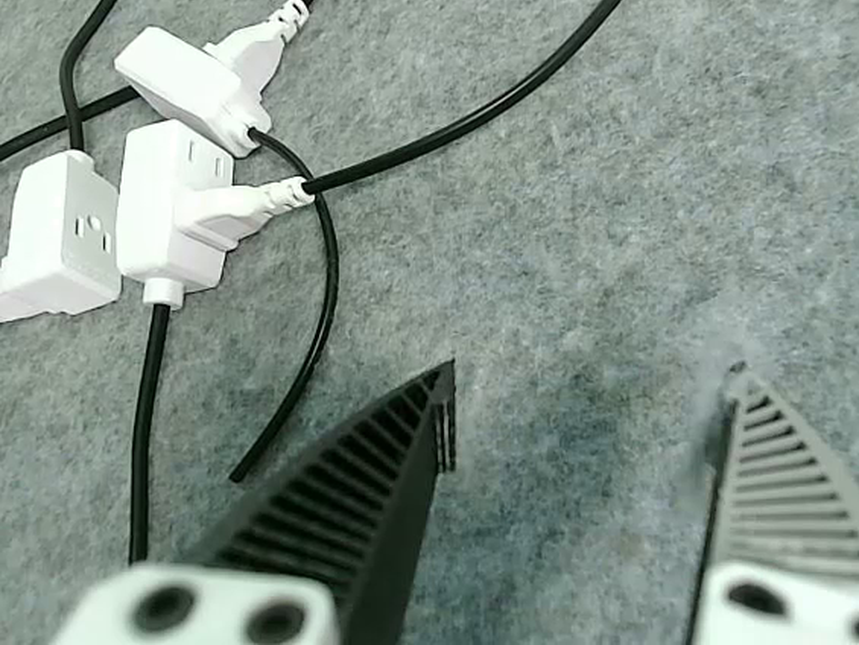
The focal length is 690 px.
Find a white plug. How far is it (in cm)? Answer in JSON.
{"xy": [58, 268], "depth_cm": 20.9}
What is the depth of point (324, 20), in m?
0.25
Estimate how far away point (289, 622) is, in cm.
7.2
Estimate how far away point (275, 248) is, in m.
0.21
